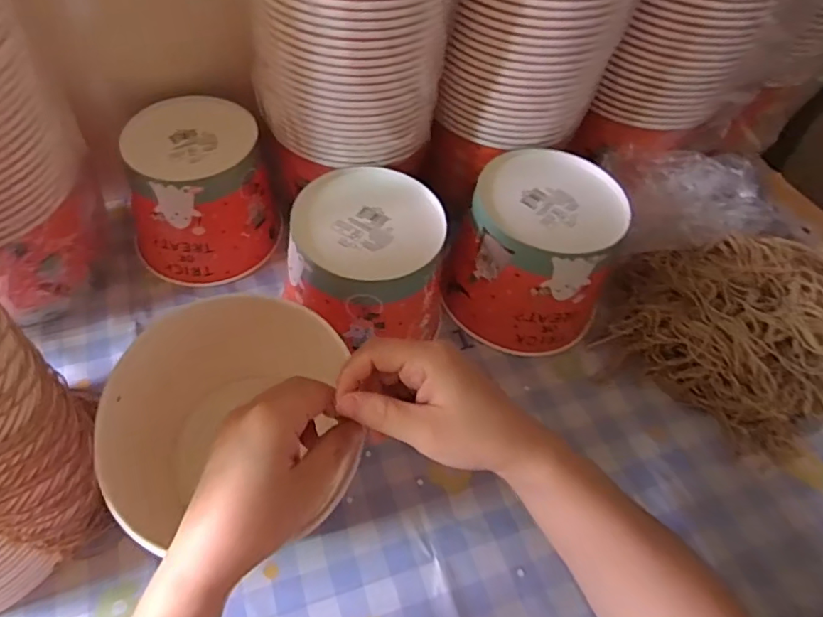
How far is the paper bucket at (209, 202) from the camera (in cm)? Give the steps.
Opposite edges: (182, 96), (218, 284)
Physical size: about 19.9 cm
Size in pixels = sqrt((218 - 182)^2 + (284 - 96)^2) = 191 px
Focal length: about 550 px
Depth = focal length * physical size / size in pixels = 550 * 19.9 / 191 = 57.3 cm
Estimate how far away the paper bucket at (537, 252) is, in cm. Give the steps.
Opposite edges: (573, 154), (495, 349)
Physical size: about 19.7 cm
Size in pixels = sqrt((573 - 495)^2 + (349 - 154)^2) = 210 px
Depth = focal length * physical size / size in pixels = 550 * 19.7 / 210 = 51.6 cm
